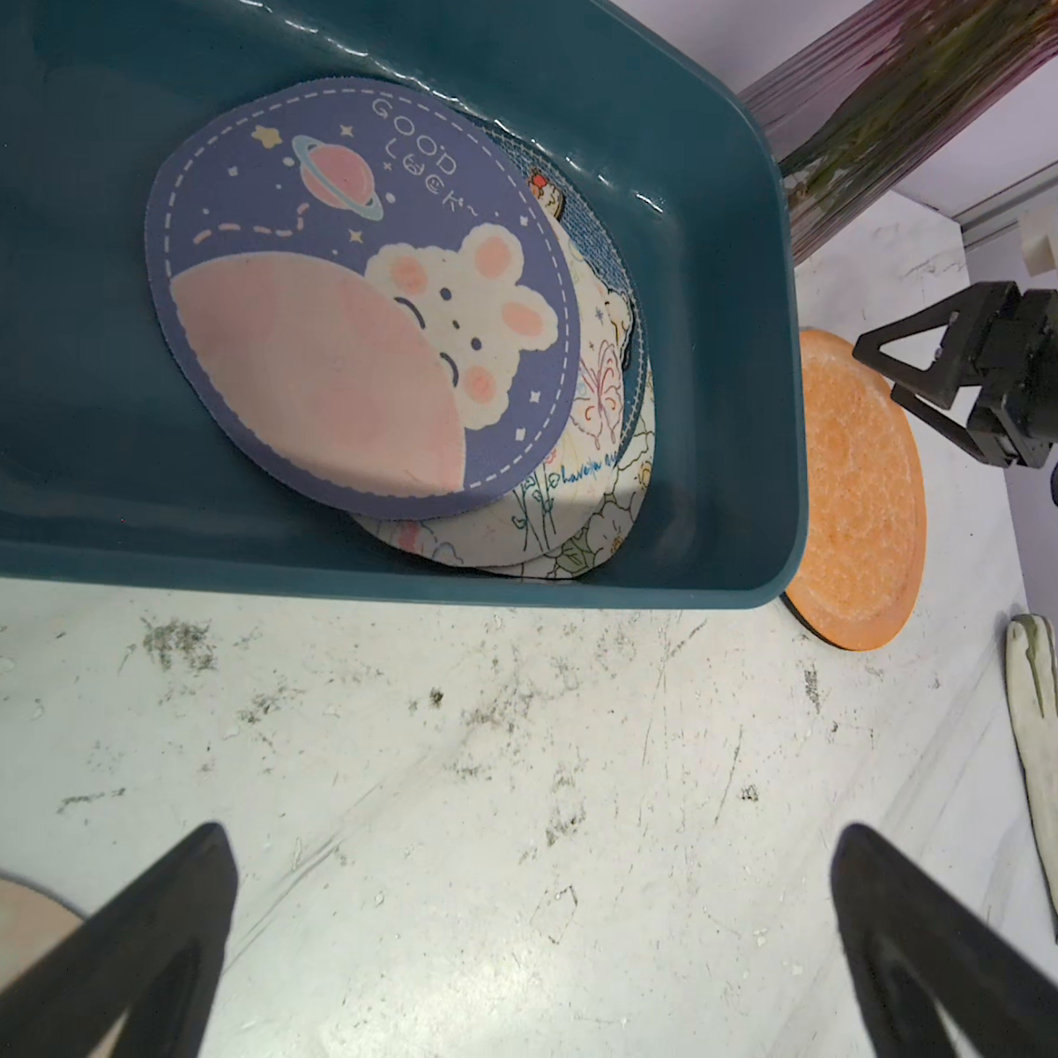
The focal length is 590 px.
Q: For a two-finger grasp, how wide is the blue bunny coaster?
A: 169 millimeters
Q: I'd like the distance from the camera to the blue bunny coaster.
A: 229 millimeters
